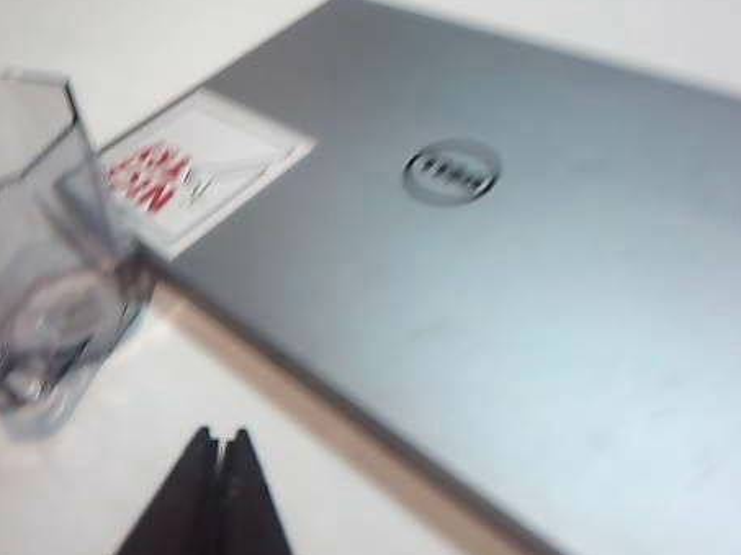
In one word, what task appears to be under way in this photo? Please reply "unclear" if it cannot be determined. Unclear
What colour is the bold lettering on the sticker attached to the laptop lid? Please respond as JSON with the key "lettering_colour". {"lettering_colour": "red"}
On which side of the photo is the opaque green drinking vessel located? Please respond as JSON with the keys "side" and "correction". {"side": "left", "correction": "The drinking vessel is transparent, not opaque green."}
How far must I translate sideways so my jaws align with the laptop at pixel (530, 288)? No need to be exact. Right: 92 mm
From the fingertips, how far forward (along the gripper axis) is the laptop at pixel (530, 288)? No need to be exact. 147 mm
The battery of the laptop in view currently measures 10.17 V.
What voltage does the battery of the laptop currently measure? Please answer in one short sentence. The laptop's battery currently measures 10.17 V.
